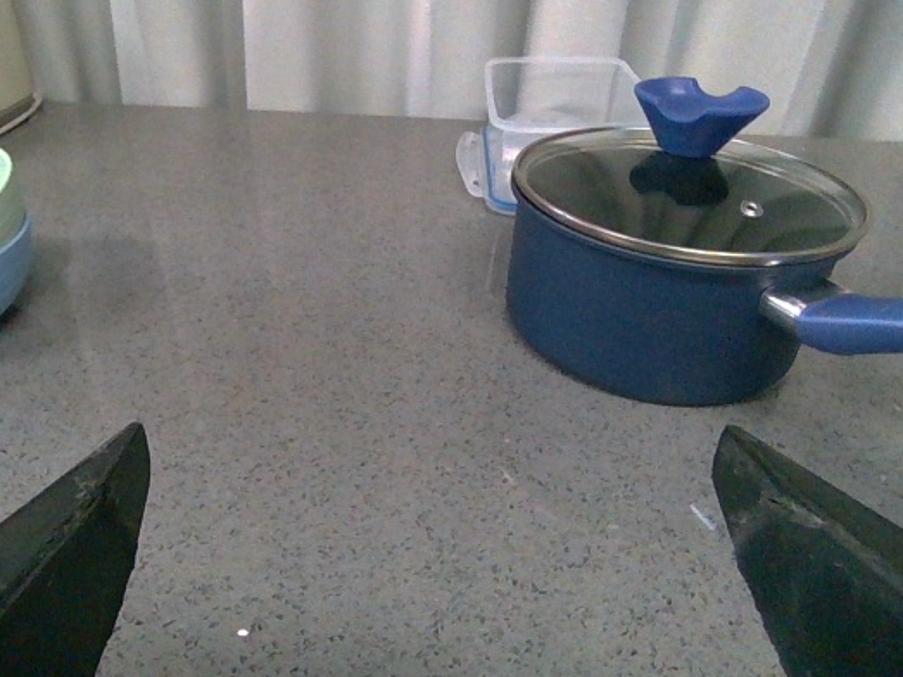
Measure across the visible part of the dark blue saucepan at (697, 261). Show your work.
True span ≈ 16.8 cm
Opposite edges: (646, 82), (737, 399)
Span in the image = √((737 - 646)² + (399 - 82)²) = 330 px
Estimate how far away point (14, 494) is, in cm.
29.7
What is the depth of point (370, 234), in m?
0.517
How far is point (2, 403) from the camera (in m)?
0.348
